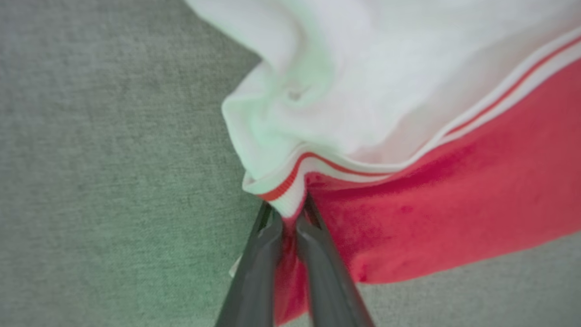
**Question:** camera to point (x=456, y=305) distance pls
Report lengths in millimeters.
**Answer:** Approximately 120mm.

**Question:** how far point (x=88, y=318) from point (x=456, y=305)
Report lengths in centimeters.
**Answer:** ~17.0cm

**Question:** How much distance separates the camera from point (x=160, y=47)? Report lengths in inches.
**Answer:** Somewhere near 2.9in.

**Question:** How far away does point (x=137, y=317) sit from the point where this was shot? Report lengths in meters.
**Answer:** Roughly 0.100m.

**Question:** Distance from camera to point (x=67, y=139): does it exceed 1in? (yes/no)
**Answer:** Yes

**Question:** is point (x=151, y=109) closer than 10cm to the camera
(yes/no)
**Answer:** Yes

